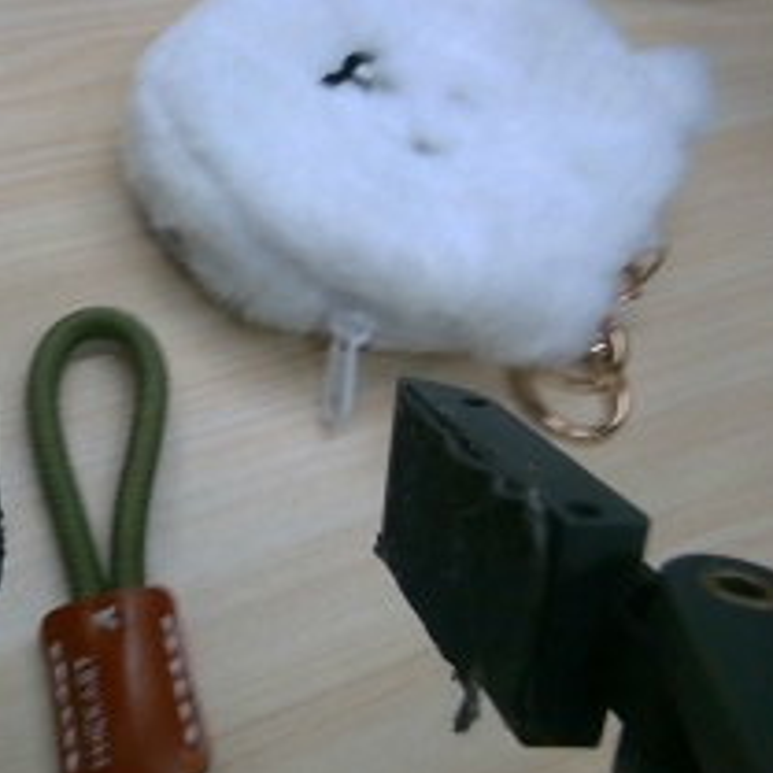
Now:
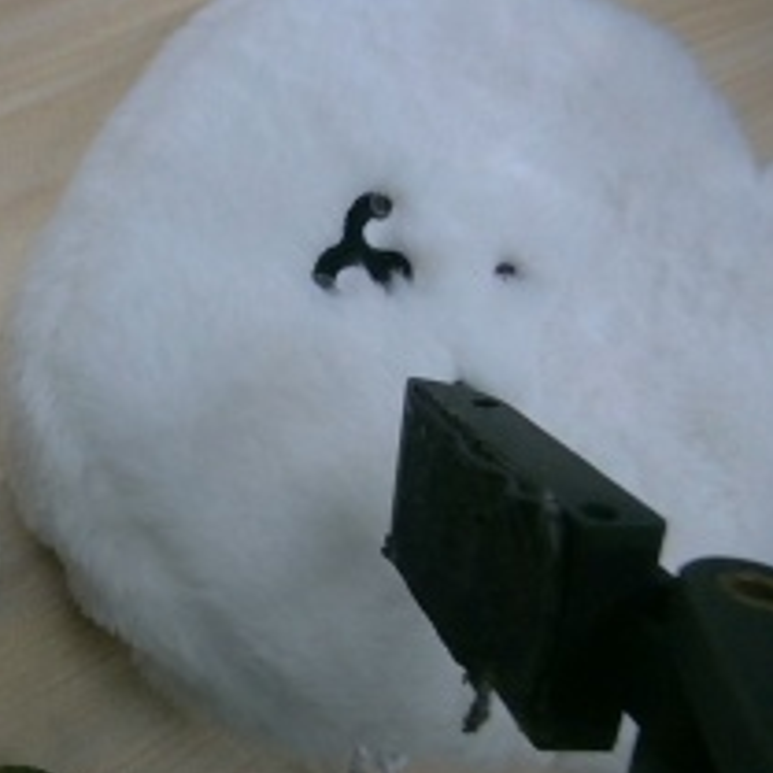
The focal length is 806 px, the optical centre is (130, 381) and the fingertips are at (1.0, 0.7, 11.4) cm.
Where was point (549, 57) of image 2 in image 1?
out of view
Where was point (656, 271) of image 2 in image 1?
[556, 98]
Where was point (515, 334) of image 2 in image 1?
[460, 124]
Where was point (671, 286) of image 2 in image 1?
[565, 105]
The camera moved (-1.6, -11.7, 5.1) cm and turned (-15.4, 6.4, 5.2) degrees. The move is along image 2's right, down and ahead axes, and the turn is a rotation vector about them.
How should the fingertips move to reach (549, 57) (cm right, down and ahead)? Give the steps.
Match in image 1: out of view, so can't triangulate
Depth ~ 15.8 cm
Right of the camera = (x - centre x) * depth / focal length = (549 - 130) * 15.8 / 806 = 8.2 cm
Down from the camera = (y - centre y) * depth / focal length = (57 - 381) * 15.8 / 806 = -6.4 cm
From the fingertips = (right, down, depth) - fingertips = (8.2, -6.4, 15.8) - (1.0, 0.7, 11.4) = (7.2, -7.1, 4.4) cm
Between the fingers? no
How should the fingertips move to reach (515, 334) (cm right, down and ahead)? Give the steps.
Match in image 1: (460, 124)
Lens distortion: small
Without the rotation = (460, 124) rotated by (15.4, -6.4, -5.2) degrees = (359, -157)
Disparity in y = -157 - 334 = -491 px
Pixels from centre = -157 - 381 = -538 px
Depth = (focal length * move down - pixels from centre * move ahead) / disparity = (806 * (-11.7) - (-538) * 5.1) / (-491) = (-9430.2 - (-2743.8)) / (-491) = -6686.4 / (-491) = 13.6 cm
Right of the camera = (x - centre x) * depth / focal length = (515 - 130) * 13.6 / 806 = 6.5 cm
Down from the camera = (y - centre y) * depth / focal length = (334 - 381) * 13.6 / 806 = -0.8 cm
From the fingertips = (right, down, depth) - fingertips = (6.5, -0.8, 13.6) - (1.0, 0.7, 11.4) = (5.5, -1.5, 2.2) cm
Between the fingers? no
